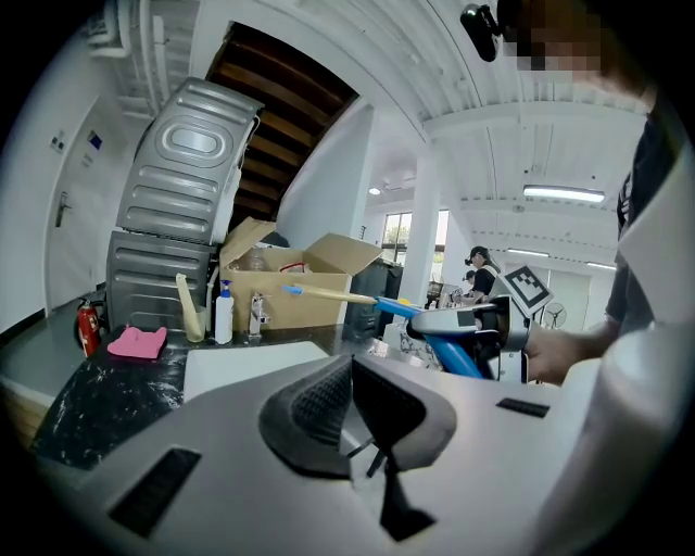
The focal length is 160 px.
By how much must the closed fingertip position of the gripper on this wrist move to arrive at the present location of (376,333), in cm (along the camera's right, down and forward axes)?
(29.1, 54.7, 151.2)

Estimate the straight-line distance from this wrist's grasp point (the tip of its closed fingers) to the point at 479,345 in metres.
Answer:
0.175

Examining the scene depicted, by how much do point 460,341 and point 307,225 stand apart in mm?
1592

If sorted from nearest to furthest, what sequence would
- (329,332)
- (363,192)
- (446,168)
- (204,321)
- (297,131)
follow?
1. (204,321)
2. (329,332)
3. (363,192)
4. (297,131)
5. (446,168)

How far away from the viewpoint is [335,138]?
4.732 ft

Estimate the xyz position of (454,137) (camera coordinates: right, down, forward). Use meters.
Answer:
(1.226, -1.588, 1.336)

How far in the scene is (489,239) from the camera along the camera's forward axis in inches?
148.47

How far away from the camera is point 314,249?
1.142 metres

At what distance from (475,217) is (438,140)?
2.397 meters

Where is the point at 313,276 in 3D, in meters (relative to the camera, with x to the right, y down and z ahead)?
(-0.142, 0.002, 0.675)

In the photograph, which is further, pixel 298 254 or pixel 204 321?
pixel 298 254

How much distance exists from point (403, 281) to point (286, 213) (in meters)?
1.733

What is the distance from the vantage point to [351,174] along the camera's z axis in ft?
3.857

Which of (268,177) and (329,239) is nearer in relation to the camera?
(329,239)

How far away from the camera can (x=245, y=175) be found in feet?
5.284

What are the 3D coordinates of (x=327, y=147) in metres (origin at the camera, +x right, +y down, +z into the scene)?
(-0.217, -1.417, 1.524)

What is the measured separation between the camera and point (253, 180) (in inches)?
67.03

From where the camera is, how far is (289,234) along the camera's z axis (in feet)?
6.126

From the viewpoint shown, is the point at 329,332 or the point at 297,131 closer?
the point at 329,332

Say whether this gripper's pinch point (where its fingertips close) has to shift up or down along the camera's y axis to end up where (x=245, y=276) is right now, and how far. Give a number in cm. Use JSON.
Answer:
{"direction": "up", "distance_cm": 5.1}

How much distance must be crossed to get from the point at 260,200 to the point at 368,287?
188.8 centimetres

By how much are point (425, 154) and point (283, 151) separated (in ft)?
5.146

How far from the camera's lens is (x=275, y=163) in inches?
61.95

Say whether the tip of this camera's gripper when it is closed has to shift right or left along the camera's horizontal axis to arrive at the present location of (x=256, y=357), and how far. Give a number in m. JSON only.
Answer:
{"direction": "left", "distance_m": 0.281}

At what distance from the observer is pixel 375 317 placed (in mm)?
1564

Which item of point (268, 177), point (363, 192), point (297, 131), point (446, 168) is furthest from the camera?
point (446, 168)

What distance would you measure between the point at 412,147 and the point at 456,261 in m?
4.344
